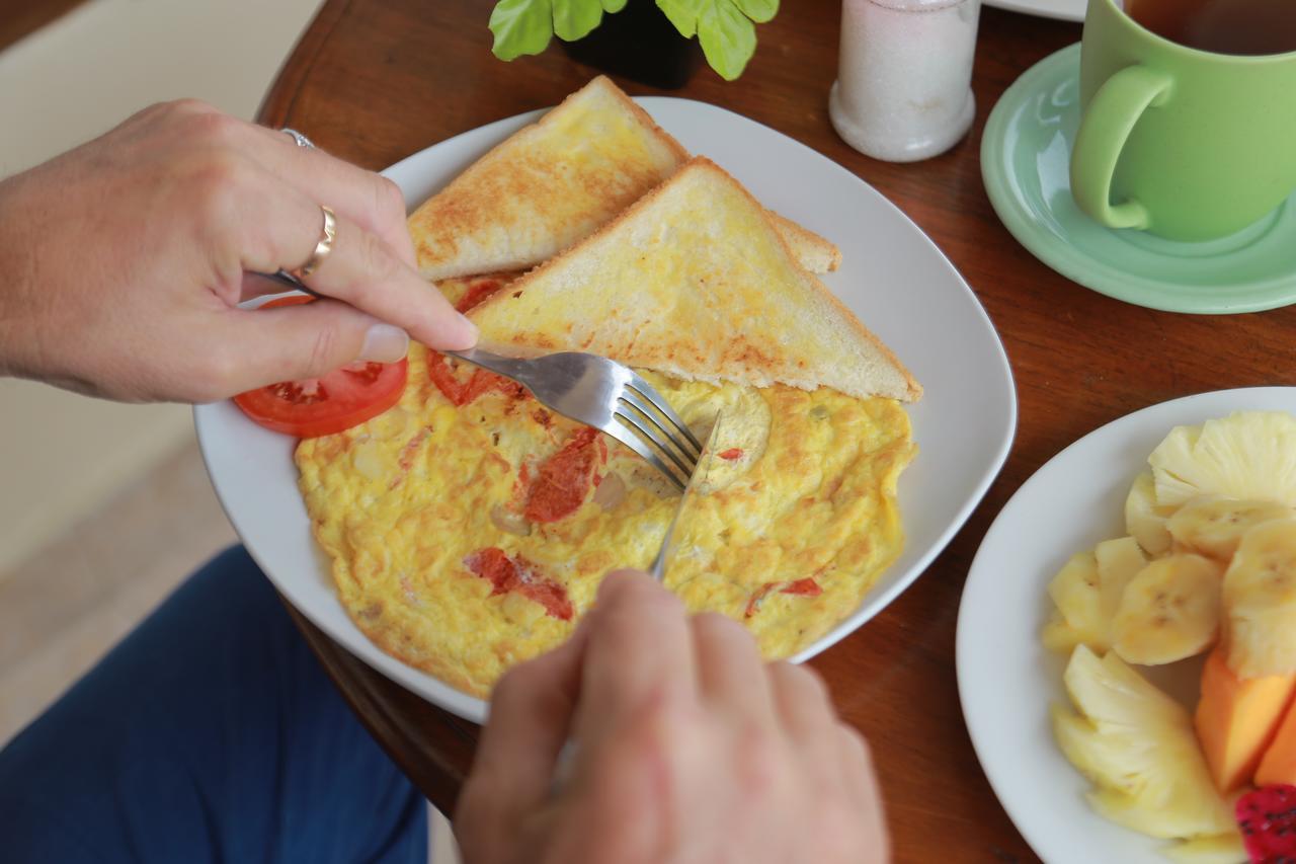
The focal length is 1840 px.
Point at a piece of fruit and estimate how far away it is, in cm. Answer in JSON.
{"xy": [1137, 752], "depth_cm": 52.1}
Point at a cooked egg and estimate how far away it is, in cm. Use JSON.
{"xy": [591, 506], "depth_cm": 61.0}
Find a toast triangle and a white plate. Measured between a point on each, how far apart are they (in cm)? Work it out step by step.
Toast triangle: pixel (695, 297), depth ≈ 65.4 cm
White plate: pixel (869, 286), depth ≈ 65.4 cm
Offset across the image ≈ 6.2 cm
Depth offset = 65.4 - 65.4 = 0.0 cm
Straight-line distance = √(offset across the image² + depth offset²) = √(6.2² + 0.0²) = 6.2 cm
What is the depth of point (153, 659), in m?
0.706
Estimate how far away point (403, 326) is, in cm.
59.5
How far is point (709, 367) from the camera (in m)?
0.638
